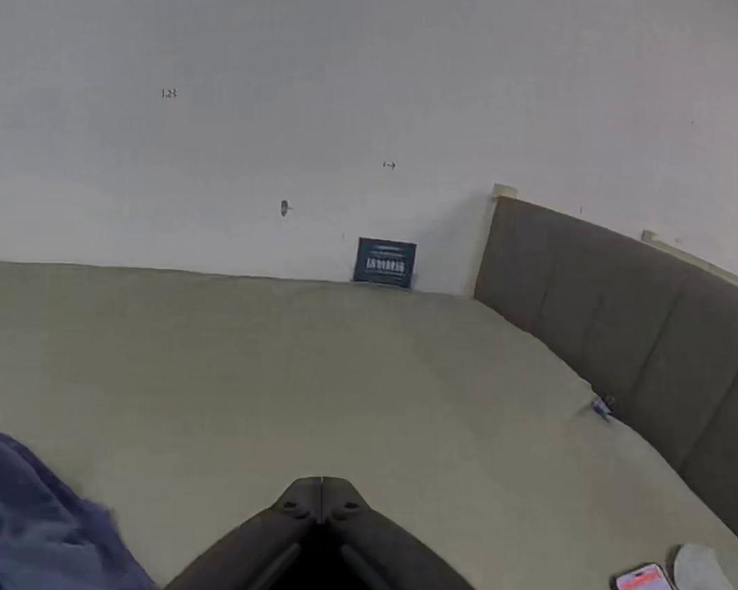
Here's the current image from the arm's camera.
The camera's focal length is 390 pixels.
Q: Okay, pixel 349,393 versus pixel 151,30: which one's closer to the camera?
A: Weighing pixel 349,393 against pixel 151,30 for camera distance, the nearer is pixel 349,393.
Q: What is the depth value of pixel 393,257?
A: From where the picture was taken, pixel 393,257 is about 115.5cm away.
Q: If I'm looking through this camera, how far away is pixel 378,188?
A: Relative to the camera, pixel 378,188 sits at a depth of 106.8cm.
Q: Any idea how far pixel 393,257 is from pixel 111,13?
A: In the real scene, pixel 393,257 and pixel 111,13 are separated by 106.0cm, point to point.
